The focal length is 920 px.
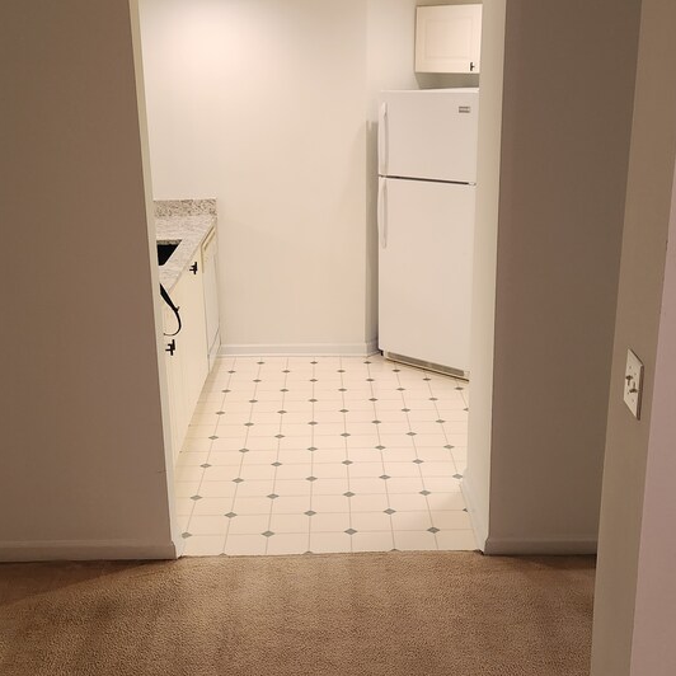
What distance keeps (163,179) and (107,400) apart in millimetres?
2990

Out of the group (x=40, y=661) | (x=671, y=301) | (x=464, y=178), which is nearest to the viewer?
(x=671, y=301)

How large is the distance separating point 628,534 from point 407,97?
3.92 m

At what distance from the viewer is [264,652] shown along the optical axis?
9.62 ft

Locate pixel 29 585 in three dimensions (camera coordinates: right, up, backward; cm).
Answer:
(-112, -90, -332)

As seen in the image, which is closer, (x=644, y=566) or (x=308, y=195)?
(x=644, y=566)

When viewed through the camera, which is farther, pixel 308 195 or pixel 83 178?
pixel 308 195

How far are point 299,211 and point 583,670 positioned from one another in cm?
385

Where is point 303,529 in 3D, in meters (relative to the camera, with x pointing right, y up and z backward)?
(-0.15, -0.81, -3.89)

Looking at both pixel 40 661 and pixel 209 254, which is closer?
pixel 40 661

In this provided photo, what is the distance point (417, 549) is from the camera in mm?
3675

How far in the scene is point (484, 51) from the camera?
3552 millimetres

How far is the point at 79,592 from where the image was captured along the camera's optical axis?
10.8ft

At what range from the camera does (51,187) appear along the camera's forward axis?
3.12m

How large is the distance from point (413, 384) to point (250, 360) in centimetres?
117

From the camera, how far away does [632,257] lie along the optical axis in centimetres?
206

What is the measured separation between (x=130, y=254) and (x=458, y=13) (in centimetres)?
342

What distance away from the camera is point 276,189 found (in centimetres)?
602

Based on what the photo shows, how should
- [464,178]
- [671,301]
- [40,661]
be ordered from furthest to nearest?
[464,178], [40,661], [671,301]

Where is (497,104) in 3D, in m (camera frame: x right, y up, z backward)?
(0.56, 0.82, -3.28)

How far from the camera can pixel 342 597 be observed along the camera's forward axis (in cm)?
326

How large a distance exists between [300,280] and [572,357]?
3.04 m

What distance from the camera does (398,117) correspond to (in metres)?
5.61
